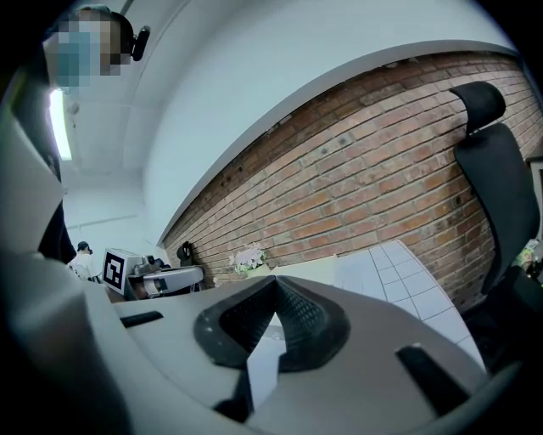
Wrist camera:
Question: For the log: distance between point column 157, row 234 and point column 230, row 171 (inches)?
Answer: 79.5 in

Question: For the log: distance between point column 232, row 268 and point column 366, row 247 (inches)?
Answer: 35.8 in

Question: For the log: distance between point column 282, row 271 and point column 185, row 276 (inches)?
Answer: 14.0 in

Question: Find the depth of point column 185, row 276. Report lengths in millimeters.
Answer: 168 mm

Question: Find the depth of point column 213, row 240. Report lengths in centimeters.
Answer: 101.9 cm

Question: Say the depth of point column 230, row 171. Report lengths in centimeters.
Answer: 78.8 cm

